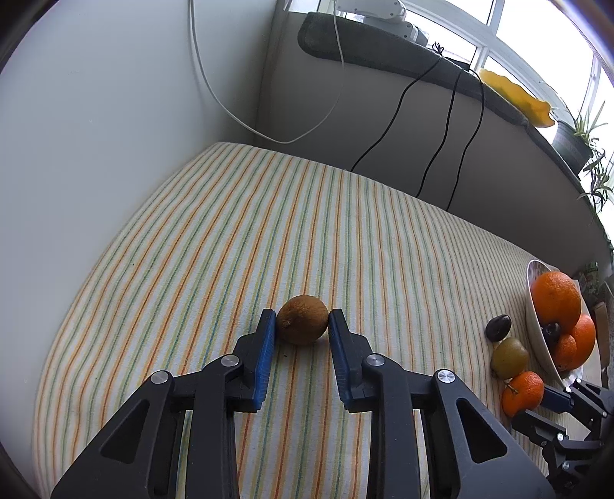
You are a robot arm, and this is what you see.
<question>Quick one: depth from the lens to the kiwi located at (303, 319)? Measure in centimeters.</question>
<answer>That's 11.1 cm.</answer>
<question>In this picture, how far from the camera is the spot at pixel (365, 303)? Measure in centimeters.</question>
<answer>The depth is 14.5 cm.</answer>
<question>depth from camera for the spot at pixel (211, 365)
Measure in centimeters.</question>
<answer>Roughly 7.4 cm from the viewpoint.</answer>
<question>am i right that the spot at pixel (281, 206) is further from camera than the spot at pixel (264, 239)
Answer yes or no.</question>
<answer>Yes.</answer>
